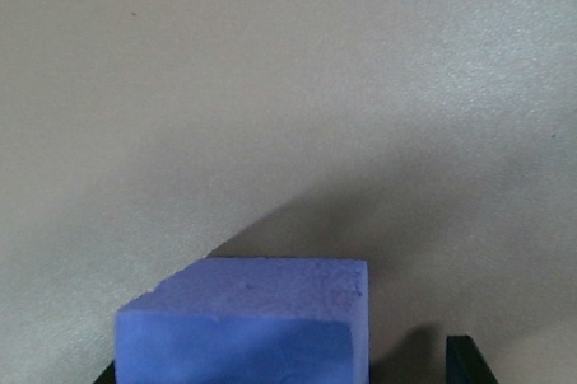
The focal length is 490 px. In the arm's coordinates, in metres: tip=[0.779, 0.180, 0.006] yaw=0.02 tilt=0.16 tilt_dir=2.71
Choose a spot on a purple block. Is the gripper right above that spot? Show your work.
Purple block: pixel (243, 356)
Going straight down, the gripper lands at: (302, 343)
Gap right in the picture ≈ -0.002 m
Gap up in the picture ≈ 0.019 m (as if seen from straight overhead; perspective puts the point's pixel below the landing spot)
Picture right, in the arm's axes = (cos(yaw), sin(yaw)) = (cos(0.02), sin(0.02)) = (1.000, 0.020)
Picture up, in the arm's axes = (-sin(yaw), cos(yaw)) = (-0.020, 1.000)
Move = gap right · picture right + gap up · picture up = -0.002 · (1.000, 0.020) + 0.019 · (-0.020, 1.000) = (-0.002, 0.019) m
New position = tip + move = (0.779, 0.180) + (-0.002, 0.019) = (0.777, 0.199) m
Distance to move = √((-0.002)² + 0.019²) = 0.019 m
Lined up (within 0.02 m)? 0.019 < 0.02, so yes
